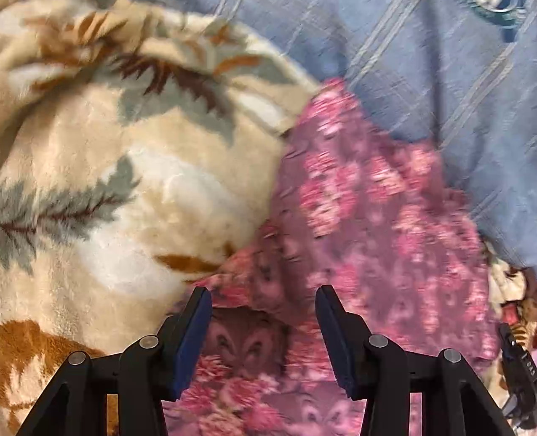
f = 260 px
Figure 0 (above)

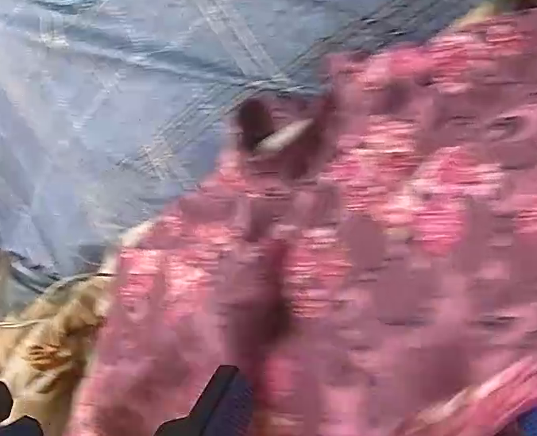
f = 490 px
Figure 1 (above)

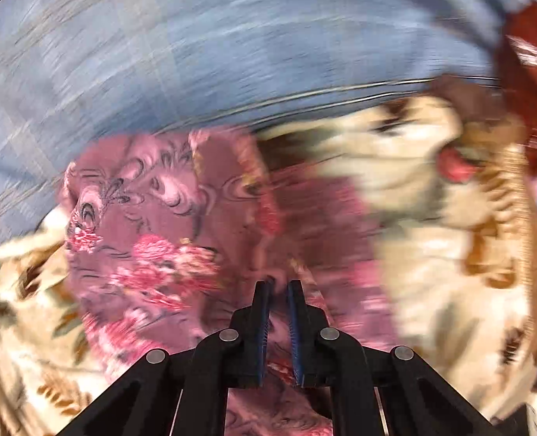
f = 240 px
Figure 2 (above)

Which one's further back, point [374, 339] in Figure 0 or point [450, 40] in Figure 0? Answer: point [450, 40] in Figure 0
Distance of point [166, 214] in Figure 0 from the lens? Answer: 189 millimetres
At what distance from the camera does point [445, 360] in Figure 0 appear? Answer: 64 millimetres
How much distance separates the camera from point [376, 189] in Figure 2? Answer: 198 millimetres
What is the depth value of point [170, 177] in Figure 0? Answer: 196 millimetres
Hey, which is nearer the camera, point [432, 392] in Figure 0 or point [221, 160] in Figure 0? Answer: point [432, 392] in Figure 0
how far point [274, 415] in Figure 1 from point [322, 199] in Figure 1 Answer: 113 millimetres
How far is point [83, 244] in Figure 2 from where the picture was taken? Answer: 139 millimetres
